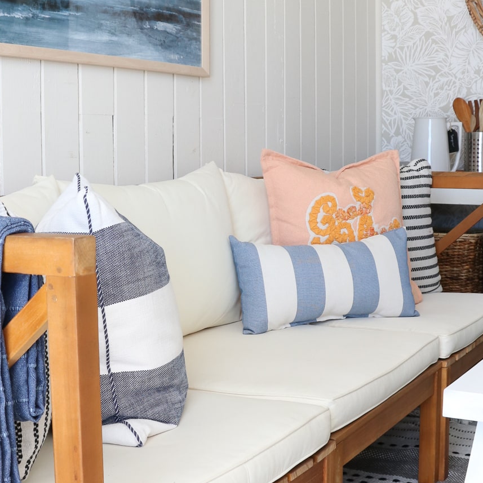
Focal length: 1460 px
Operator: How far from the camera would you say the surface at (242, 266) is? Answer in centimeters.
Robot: 342.9 cm.
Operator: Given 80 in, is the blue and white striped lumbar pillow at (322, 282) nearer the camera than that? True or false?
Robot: False.
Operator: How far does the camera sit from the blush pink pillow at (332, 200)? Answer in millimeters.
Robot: 3572 mm.
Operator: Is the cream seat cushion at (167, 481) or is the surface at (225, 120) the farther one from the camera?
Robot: The surface at (225, 120).
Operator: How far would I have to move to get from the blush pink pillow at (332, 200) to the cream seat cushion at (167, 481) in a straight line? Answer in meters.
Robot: 1.326 m.
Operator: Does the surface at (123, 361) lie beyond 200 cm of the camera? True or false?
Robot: True.
